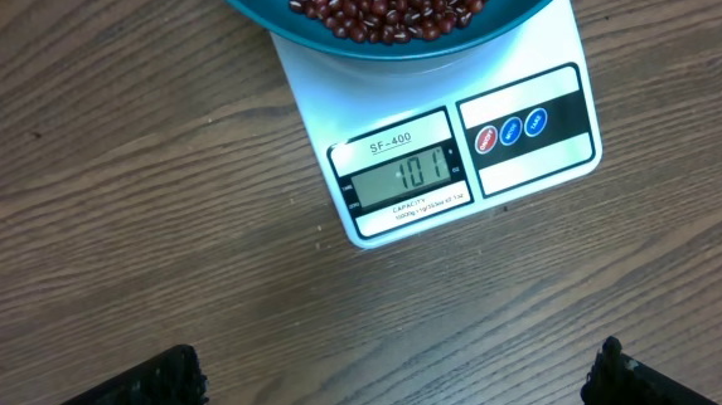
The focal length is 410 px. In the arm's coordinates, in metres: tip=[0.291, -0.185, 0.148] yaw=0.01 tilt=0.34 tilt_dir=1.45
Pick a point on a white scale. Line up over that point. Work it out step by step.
White scale: pixel (450, 133)
Where the gripper would land: (390, 249)
Gap right in the picture ≈ 0.032 m
Gap up in the picture ≈ 0.068 m
Picture right, in the arm's axes = (cos(yaw), sin(yaw)) = (cos(0.01), sin(0.01)) = (1.000, 0.010)
Picture up, in the arm's axes = (-sin(yaw), cos(yaw)) = (-0.010, 1.000)
Move = gap right × picture right + gap up × picture up = 0.032 × (1.000, 0.010) + 0.068 × (-0.010, 1.000) = (0.031, 0.068) m
Goal = tip + move = (0.291, -0.185) + (0.031, 0.068) = (0.322, -0.117) m
Length of the move = √(0.031² + 0.068²) = 0.075 m
Lined up to begin with (within 0.02 m)? 0.075 ≥ 0.02, so no
